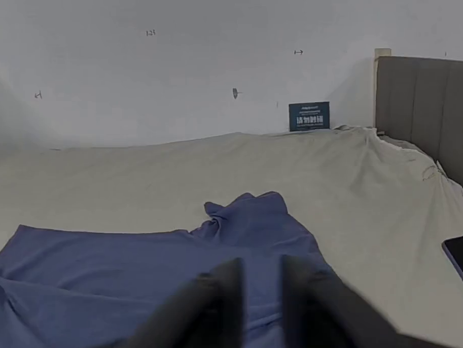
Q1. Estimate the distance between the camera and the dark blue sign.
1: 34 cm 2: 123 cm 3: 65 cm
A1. 2: 123 cm

